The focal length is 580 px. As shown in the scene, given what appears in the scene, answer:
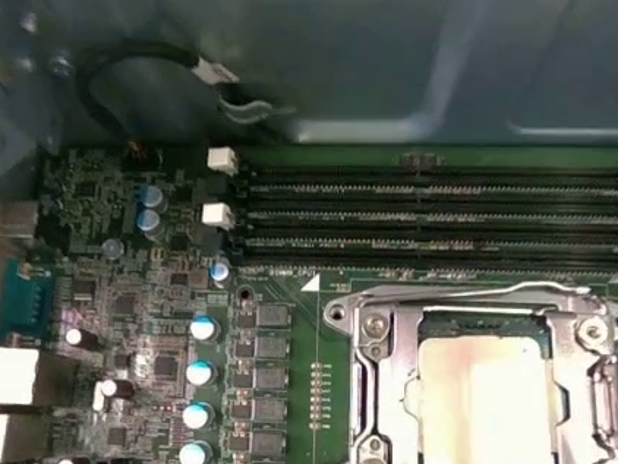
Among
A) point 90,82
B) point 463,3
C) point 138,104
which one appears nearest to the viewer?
point 463,3

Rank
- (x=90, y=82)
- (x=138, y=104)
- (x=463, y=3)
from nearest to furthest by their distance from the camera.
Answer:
(x=463, y=3) < (x=90, y=82) < (x=138, y=104)

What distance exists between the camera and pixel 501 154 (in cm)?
21.3

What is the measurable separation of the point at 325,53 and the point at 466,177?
71 mm

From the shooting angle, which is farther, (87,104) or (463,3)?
(87,104)

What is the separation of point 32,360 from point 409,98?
14.5 centimetres

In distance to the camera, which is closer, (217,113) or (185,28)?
(185,28)

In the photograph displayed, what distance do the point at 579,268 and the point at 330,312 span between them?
0.085 m

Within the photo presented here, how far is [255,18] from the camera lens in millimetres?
160

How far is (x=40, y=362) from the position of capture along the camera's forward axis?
171mm

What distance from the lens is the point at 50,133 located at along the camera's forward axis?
18.1 centimetres

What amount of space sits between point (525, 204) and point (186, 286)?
122mm

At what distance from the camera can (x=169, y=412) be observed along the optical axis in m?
0.191

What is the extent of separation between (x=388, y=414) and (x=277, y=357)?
4.0 cm

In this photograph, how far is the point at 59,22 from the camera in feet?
0.517

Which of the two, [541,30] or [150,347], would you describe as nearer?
[541,30]

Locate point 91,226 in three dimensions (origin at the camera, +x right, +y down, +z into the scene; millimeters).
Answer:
(-81, -2, 214)

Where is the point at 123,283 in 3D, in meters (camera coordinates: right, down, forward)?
(-0.067, 0.018, 0.206)

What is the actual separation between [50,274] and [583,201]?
7.51 inches

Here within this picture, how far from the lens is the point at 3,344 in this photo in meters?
0.191

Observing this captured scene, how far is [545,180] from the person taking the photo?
209 millimetres

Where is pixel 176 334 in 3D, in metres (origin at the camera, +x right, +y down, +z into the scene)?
(-0.046, 0.036, 0.199)

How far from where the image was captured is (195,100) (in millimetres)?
195
